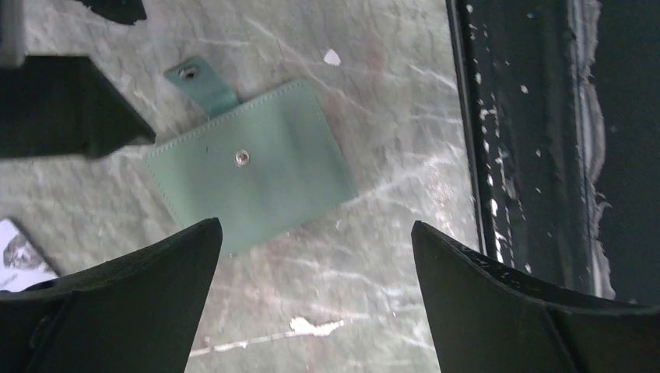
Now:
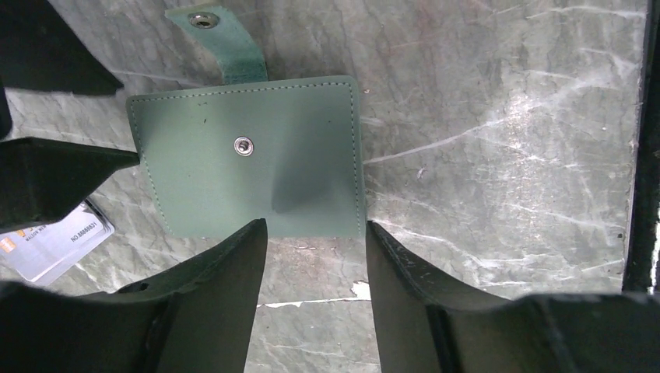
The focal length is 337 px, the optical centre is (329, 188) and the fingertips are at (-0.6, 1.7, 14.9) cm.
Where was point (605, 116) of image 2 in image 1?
[452, 182]
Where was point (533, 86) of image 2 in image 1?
[406, 163]
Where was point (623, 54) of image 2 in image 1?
[454, 144]
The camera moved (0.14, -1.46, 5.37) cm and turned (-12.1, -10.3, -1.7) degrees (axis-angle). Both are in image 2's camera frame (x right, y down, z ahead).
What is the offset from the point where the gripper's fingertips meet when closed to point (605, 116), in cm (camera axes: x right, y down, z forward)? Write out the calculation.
In image 1: (452, 182)
Lens distortion: small
With the camera's turn undone = (452, 182) rotated by (12.1, 10.3, 1.7) degrees = (532, 111)
Shift in x = 532 - 605 = -73 px
Pixels from centre = 532 - 329 = 203 px
Depth = (focal length · move right - pixels from centre · move ahead) / shift = (337 · 0.14 - 203 · 5.37) / (-73) = (47.18 - 1090.11) / (-73) = -1042.93 / (-73) = 14.3 cm
Right of the camera ≈ 11.9 cm
Down from the camera ≈ -3.1 cm
From the fingertips = (right, down, depth) - fingertips = (11.9, -3.1, 14.3) - (-0.6, 1.7, 14.9) = (12.5, -4.8, -0.6) cm
Between the fingers? no
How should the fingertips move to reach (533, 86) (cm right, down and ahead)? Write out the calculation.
In image 1: (406, 163)
Lens distortion: small
With the camera's turn undone = (406, 163) rotated by (12.1, 10.3, 1.7) degrees = (480, 89)
Shift in x = 480 - 533 = -53 px
Pixels from centre = 480 - 329 = 151 px
Depth = (focal length · move right - pixels from centre · move ahead) / shift = (337 · 0.14 - 151 · 5.37) / (-53) = (47.18 - 810.87) / (-53) = -763.69 / (-53) = 14.4 cm
Right of the camera = (x - centre x) · depth / focal length = (533 - 329) · 14.4 / 337 = 8.7 cm
Down from the camera = (y - centre y) · depth / focal length = (86 - 188) · 14.4 / 337 = -4.4 cm
From the fingertips = (right, down, depth) - fingertips = (8.7, -4.4, 14.4) - (-0.6, 1.7, 14.9) = (9.3, -6.1, -0.5) cm
Between the fingers? no
